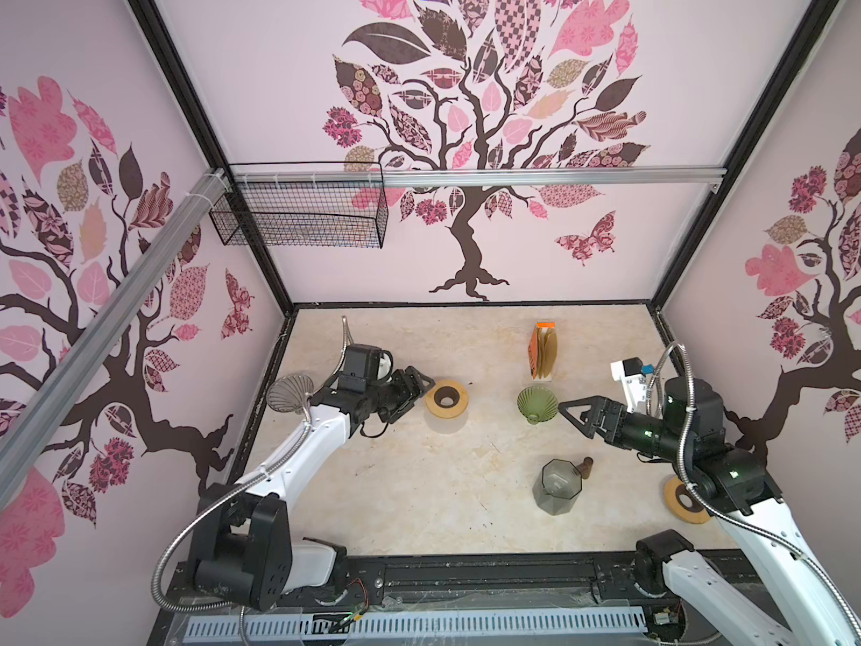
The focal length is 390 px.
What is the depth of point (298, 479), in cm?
48.9
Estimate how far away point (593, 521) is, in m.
0.833
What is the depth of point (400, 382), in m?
0.765
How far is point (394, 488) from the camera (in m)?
0.878
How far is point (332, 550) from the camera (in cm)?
65.1
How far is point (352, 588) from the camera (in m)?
0.742
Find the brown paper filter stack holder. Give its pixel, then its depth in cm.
(543, 340), 104.5 cm
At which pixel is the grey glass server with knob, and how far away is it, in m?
(558, 485), 0.920 m
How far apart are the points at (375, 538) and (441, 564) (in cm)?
14.6
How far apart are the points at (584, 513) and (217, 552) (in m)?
0.687
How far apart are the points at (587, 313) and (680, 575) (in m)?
0.759
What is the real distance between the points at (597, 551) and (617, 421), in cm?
37.2
